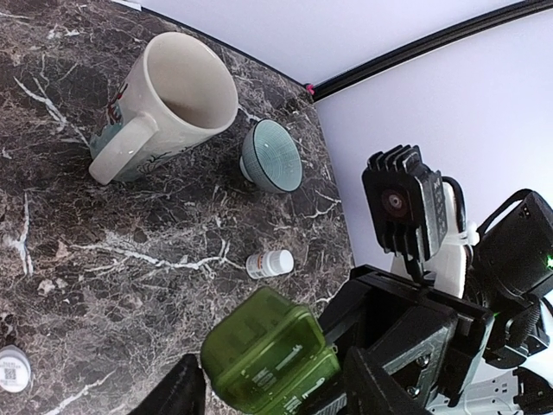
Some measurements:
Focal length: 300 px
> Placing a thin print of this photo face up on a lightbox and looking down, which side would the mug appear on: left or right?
left
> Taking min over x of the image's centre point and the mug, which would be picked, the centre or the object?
the object
